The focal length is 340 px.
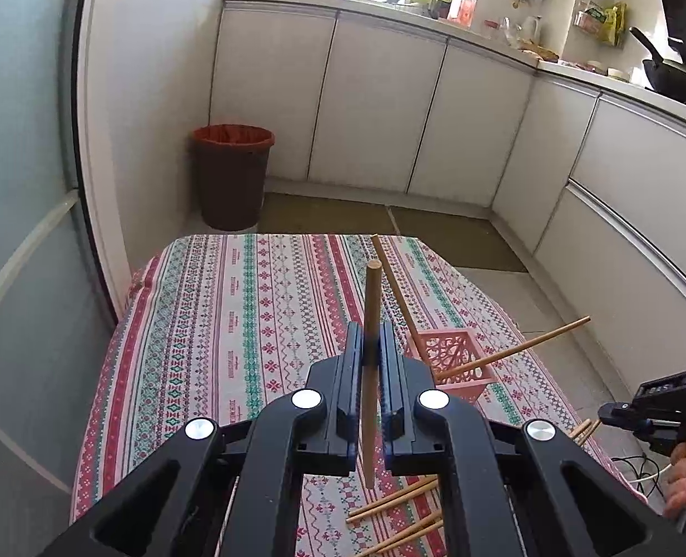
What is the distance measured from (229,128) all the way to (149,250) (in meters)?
0.545

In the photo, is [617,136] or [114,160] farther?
[617,136]

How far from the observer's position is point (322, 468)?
67 millimetres

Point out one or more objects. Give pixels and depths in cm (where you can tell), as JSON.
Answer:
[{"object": "pink perforated basket", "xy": [454, 359]}, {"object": "red liner", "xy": [236, 135]}, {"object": "wooden chopstick", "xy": [371, 320], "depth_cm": 11.6}, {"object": "patterned tablecloth", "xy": [240, 320], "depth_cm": 45.3}]

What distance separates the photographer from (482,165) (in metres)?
1.273

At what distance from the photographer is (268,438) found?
6.4 centimetres

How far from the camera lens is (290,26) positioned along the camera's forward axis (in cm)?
90.0

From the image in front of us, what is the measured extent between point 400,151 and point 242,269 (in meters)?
0.921

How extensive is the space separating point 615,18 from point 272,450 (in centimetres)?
194.0

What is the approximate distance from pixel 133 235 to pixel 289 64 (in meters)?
0.769

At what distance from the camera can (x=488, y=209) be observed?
1419 millimetres

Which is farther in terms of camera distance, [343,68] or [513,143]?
[513,143]

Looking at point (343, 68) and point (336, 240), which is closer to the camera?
point (336, 240)

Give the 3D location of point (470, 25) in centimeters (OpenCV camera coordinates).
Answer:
(62.9, -128.6, 130.6)

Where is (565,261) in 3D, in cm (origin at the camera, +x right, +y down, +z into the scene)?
(71.2, -4.3, 93.5)

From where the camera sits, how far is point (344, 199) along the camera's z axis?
1.361 m

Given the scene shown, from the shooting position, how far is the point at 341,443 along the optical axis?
73 mm

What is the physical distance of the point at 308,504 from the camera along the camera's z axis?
0.276 meters
